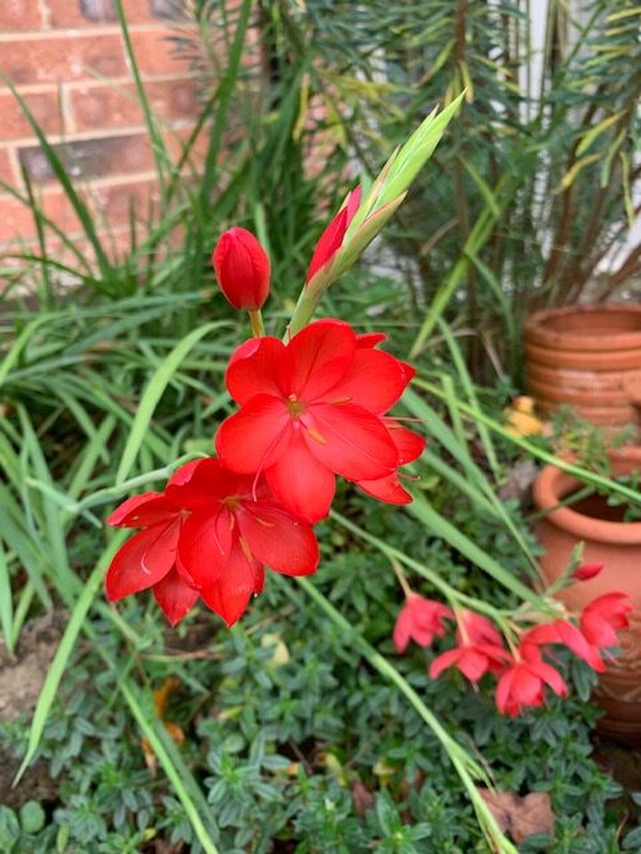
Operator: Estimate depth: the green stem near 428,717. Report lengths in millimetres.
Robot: 559 mm.
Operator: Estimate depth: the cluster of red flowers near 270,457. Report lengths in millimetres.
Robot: 395 mm.
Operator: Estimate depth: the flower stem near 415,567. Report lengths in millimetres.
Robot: 609 mm.
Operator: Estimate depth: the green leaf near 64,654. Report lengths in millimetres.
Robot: 561 mm.
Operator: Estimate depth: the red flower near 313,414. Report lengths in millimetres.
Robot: 405 mm.
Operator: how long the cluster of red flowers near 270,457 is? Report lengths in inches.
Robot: It measures roughly 5.7 in.
